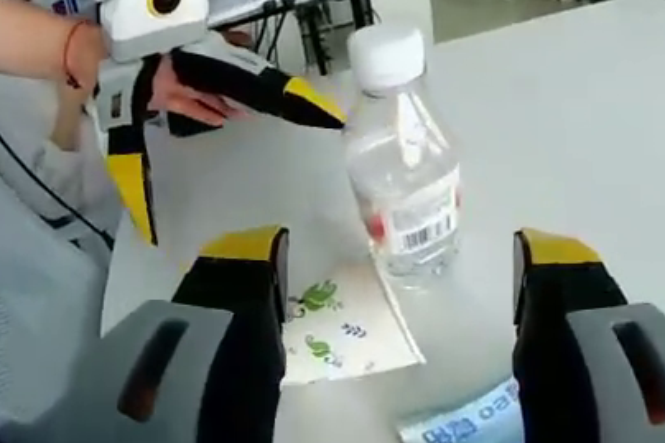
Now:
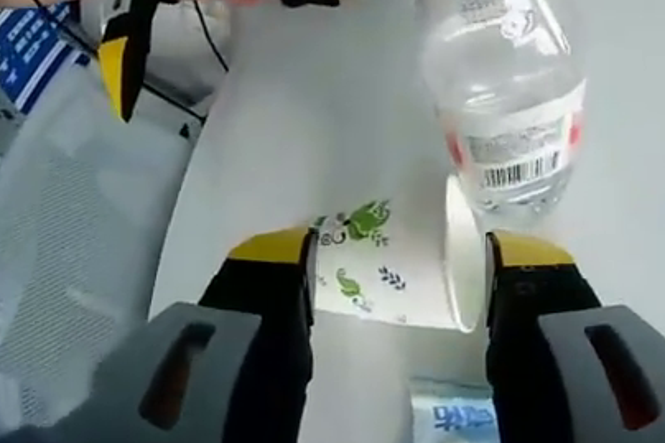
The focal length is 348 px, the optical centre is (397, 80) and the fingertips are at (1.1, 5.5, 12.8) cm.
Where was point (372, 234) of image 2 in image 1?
[327, 303]
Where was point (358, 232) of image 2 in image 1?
[314, 304]
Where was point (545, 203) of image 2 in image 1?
[443, 265]
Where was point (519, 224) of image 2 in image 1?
[427, 284]
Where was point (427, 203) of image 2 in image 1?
[363, 272]
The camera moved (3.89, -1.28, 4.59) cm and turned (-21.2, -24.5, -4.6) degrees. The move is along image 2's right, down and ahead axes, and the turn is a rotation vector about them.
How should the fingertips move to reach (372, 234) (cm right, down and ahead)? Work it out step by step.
In image 1: (327, 303)
Lens distortion: too large to triangulate
Depth ≈ 13.3 cm
Right of the camera ≈ -1.0 cm
Down from the camera ≈ 6.3 cm
From the fingertips = (right, down, depth) − fingertips = (-1.0, 6.3, 13.3) − (1.1, 5.5, 12.8) = (-2.1, 0.8, 0.5) cm
If I closed now, would that point be between the fingertips? maybe
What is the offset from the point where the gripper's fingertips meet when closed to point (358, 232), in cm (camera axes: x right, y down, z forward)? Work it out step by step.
In image 1: (314, 304)
Lens distortion: too large to triangulate
Depth ≈ 13.7 cm
Right of the camera ≈ -1.7 cm
Down from the camera ≈ 6.4 cm
From the fingertips = (right, down, depth) − fingertips = (-1.7, 6.4, 13.7) − (1.1, 5.5, 12.8) = (-2.8, 0.9, 0.9) cm
If I closed now, would that point be between the fingertips? maybe
